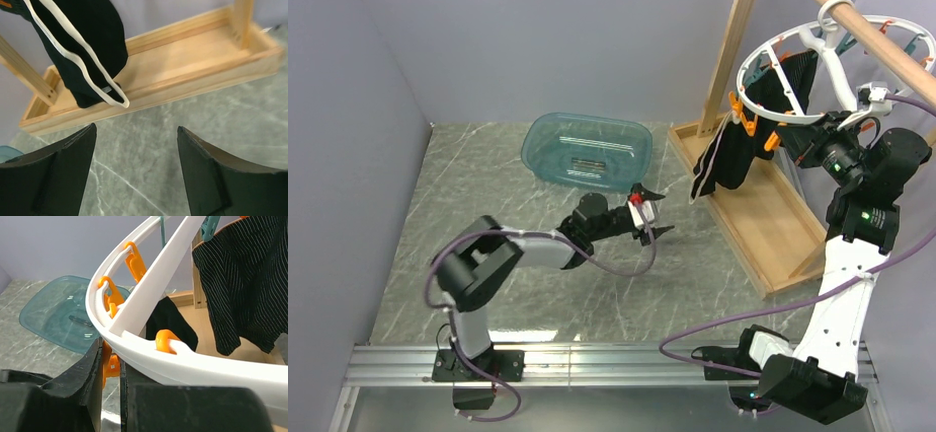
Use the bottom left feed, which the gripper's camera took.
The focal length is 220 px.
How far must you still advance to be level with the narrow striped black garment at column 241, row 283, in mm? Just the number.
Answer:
188
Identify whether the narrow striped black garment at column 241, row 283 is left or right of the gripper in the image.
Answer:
right
